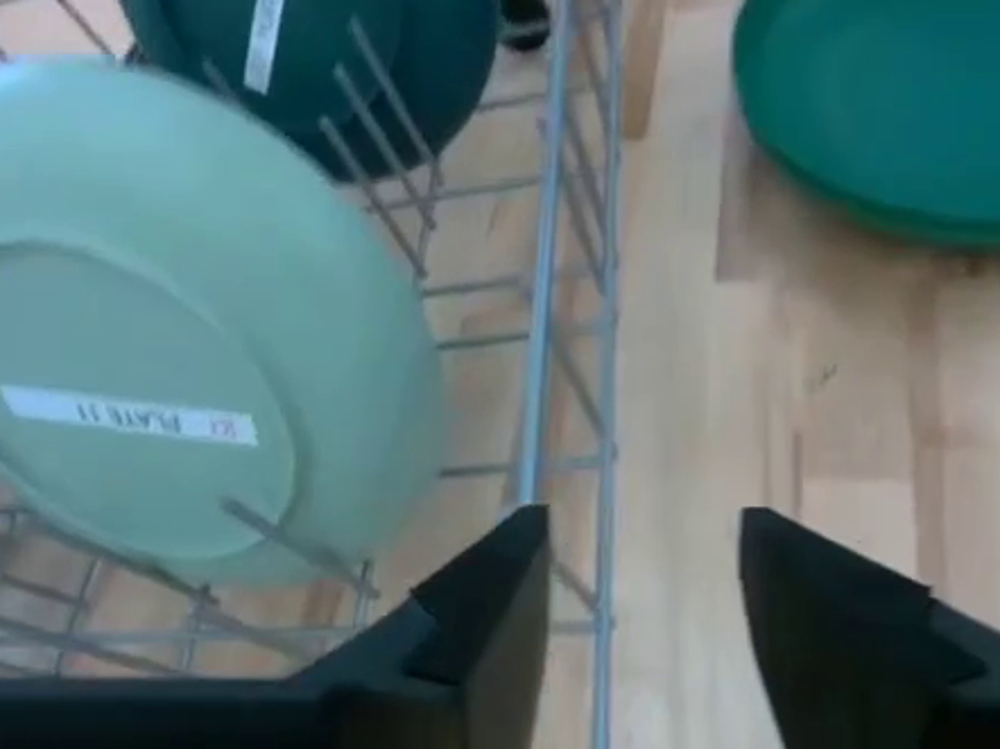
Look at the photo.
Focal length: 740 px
(1) If x were measured rightward from the left edge, which of the teal plate at (x=157, y=331) and the image centre would have the higher x, the centre or the object?
Solution: the centre
(2) If the goal is to get the teal plate at (x=157, y=331) farther from the photo's vertical midline, should I tap its left or right side?
Solution: right
